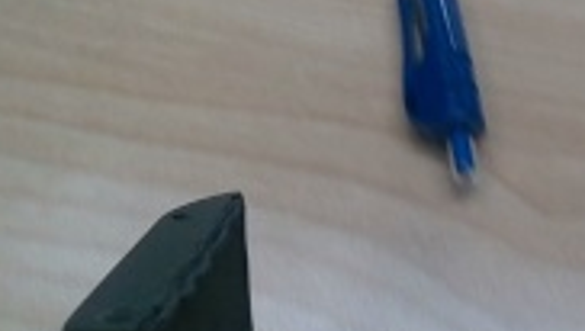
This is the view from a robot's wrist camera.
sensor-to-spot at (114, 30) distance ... 0.186 metres
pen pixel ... (435, 40)
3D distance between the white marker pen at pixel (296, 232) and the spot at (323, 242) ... not in this picture
